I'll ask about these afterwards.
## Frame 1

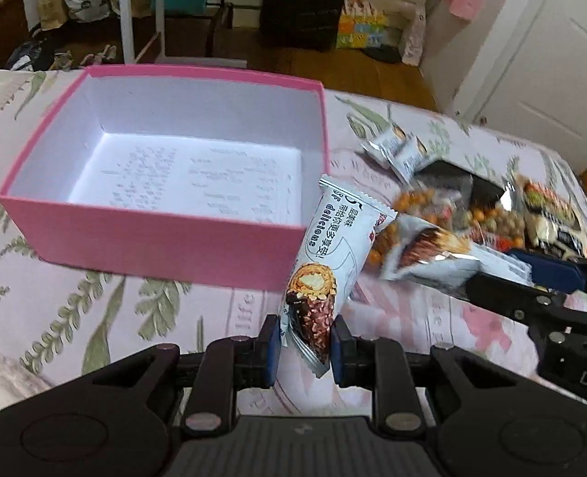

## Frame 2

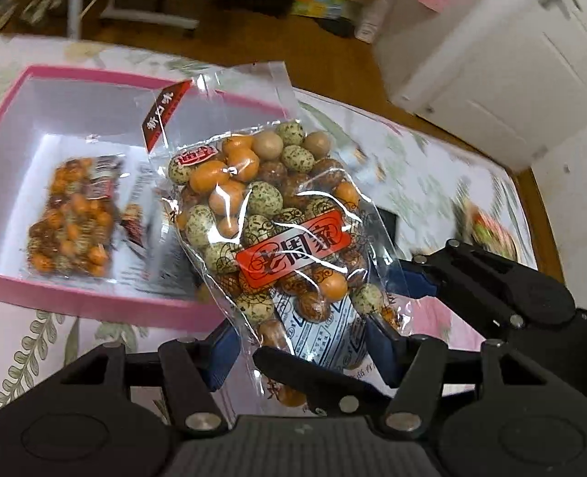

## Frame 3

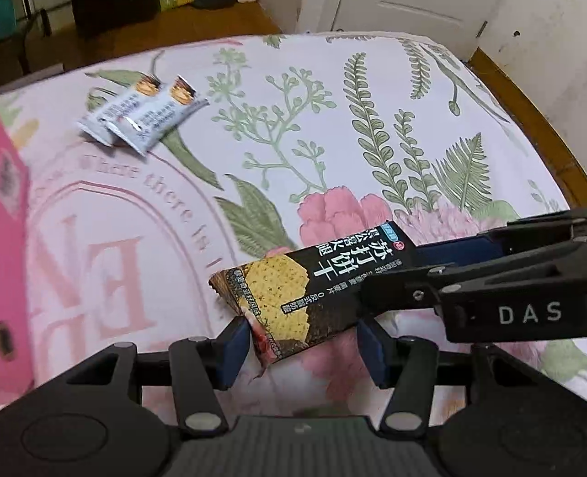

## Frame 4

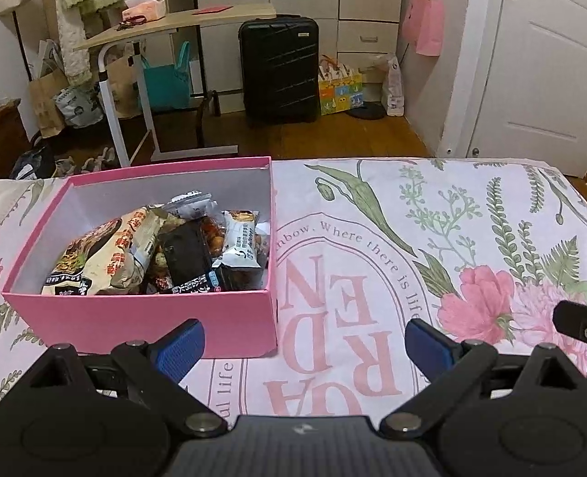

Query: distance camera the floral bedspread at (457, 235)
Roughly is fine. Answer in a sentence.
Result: Looking through the camera, the floral bedspread at (457, 235) is about 0.44 m away.
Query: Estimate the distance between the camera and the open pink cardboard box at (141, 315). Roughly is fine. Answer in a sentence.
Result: The open pink cardboard box at (141, 315) lies at roughly 0.27 m from the camera.
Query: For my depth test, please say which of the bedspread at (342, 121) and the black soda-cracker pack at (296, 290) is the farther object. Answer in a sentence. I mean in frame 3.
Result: Depth comparison of the bedspread at (342, 121) and the black soda-cracker pack at (296, 290): the farther is the bedspread.
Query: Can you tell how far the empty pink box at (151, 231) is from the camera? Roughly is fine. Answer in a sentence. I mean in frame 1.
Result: From the lens, the empty pink box at (151, 231) is about 0.24 m away.
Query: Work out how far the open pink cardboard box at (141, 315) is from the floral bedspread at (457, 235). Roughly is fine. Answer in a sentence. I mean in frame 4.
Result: The actual distance between the open pink cardboard box at (141, 315) and the floral bedspread at (457, 235) is close to 0.41 m.
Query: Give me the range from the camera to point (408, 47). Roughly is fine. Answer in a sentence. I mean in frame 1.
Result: The depth of point (408, 47) is 1.52 m.
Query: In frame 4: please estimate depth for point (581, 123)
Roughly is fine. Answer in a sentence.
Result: The distance from the camera to point (581, 123) is 1.17 m.
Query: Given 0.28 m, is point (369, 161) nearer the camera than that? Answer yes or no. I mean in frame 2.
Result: no
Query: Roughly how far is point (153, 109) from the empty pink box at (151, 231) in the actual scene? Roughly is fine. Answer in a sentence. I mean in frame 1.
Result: The estimated distance from the empty pink box at (151, 231) to point (153, 109) is 0.21 m.
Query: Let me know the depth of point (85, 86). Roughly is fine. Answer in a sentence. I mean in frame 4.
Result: The camera is separated from point (85, 86) by 1.30 m.
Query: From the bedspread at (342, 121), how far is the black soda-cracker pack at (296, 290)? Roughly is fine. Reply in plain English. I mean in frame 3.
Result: Straight-line distance, the bedspread at (342, 121) to the black soda-cracker pack at (296, 290): 0.21 m.
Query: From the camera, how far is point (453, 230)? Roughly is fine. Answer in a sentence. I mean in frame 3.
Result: Looking through the camera, point (453, 230) is about 0.28 m away.
